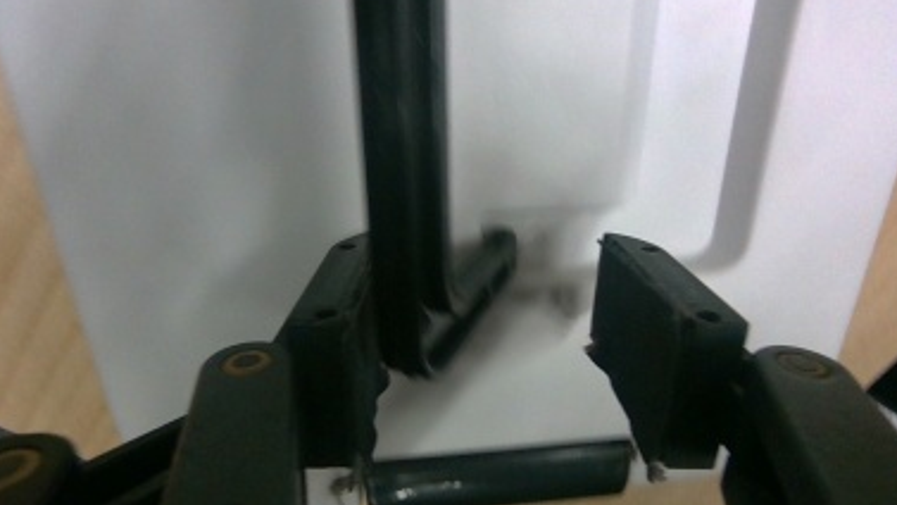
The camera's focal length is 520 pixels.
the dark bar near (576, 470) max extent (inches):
2.7
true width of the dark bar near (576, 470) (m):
0.014
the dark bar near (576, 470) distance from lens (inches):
5.2
